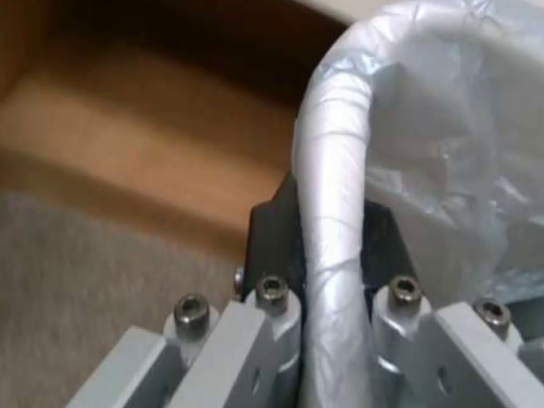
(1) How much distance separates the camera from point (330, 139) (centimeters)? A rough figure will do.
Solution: Approximately 12 cm.
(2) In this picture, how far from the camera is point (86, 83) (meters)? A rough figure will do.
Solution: It's roughly 0.47 m from the lens.
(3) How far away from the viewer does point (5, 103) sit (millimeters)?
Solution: It's 424 mm away.
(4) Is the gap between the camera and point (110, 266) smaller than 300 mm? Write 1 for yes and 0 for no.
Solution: 0
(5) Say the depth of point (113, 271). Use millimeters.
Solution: Looks like 443 mm.
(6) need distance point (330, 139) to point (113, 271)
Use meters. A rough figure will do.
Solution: About 0.38 m, straight-line.
